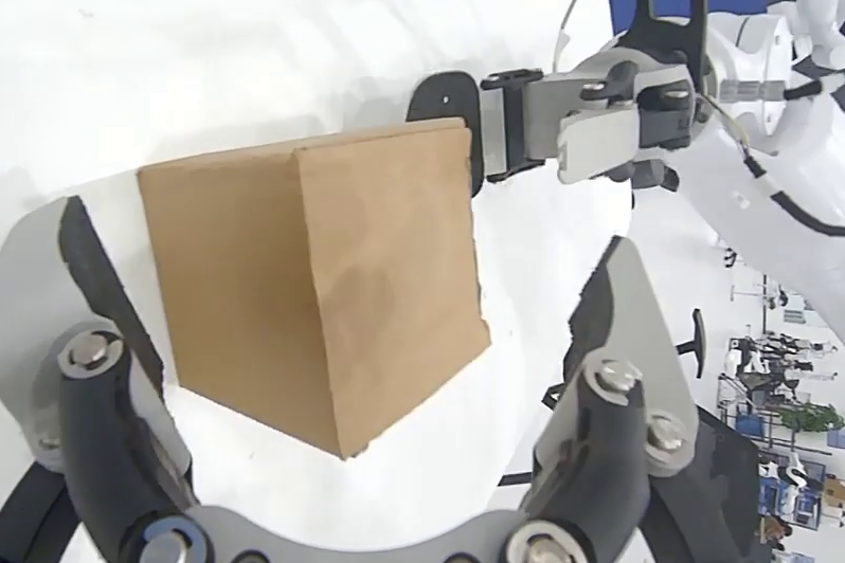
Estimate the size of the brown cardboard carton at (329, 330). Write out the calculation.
True size: about 8.1 cm
Edge pixels: (301, 140), (349, 457)
Size in the image = sqrt((349 - 301)^2 + (457 - 140)^2) = 321 px
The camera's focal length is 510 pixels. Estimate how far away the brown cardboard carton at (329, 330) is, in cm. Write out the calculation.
Distance = focal length * true size / size in the image = 510 * 8.1 / 321 = 12.9 cm
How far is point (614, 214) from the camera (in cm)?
58.2
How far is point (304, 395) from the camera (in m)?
0.133
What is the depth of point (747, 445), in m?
1.480
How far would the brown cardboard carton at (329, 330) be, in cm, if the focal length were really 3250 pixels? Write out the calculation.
Distance = focal length * true size / size in the image = 3250 * 8.1 / 321 = 82.0 cm
